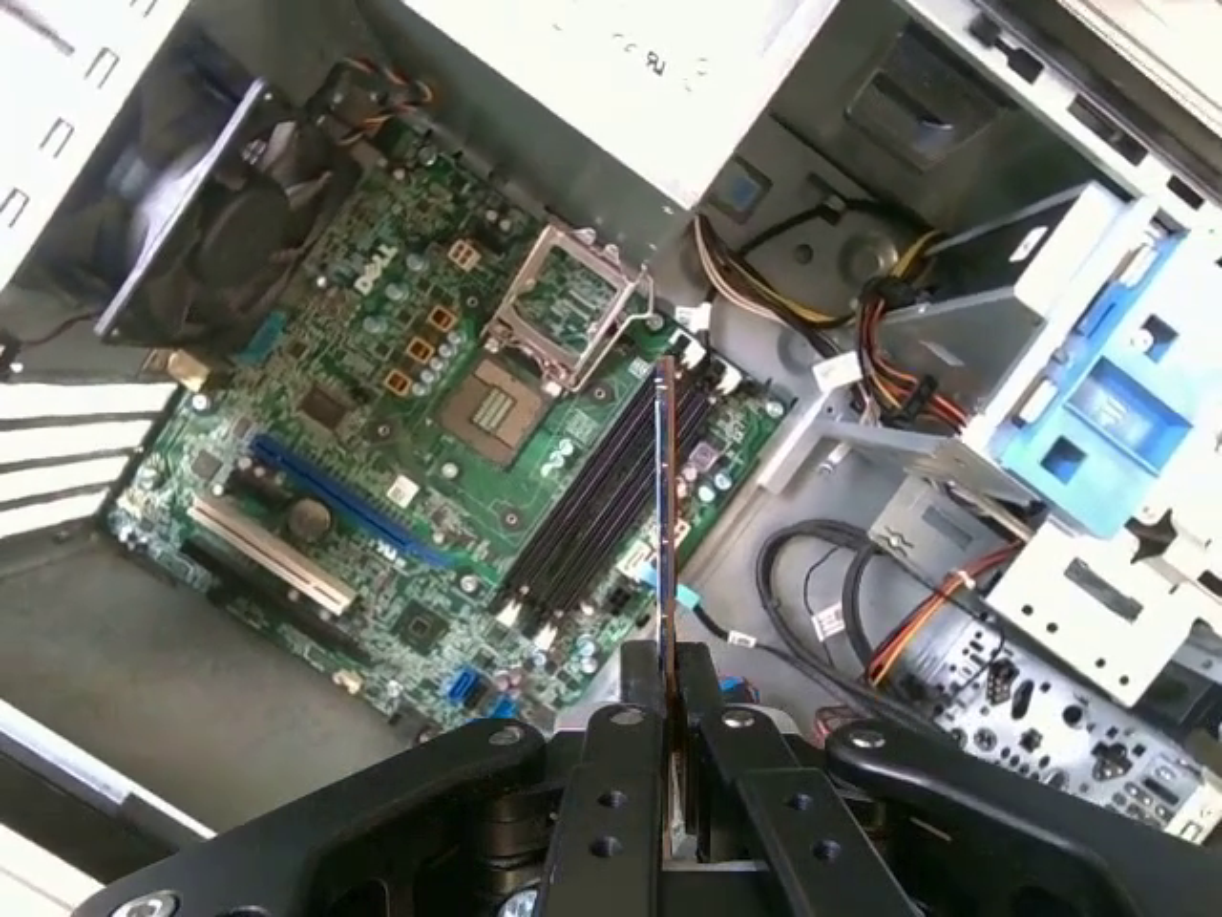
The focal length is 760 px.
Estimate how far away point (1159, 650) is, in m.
0.237
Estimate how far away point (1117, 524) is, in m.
0.222
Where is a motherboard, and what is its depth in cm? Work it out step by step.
Position in the image: (409, 486)
Endpoints: (309, 662), (596, 247)
Span in pixels = sqrt((596 - 309)^2 + (662 - 247)^2) = 505 px
True span: about 24.7 cm
Depth = focal length * true span / span in pixels = 760 * 24.7 / 505 = 37.2 cm
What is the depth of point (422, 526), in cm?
37.2
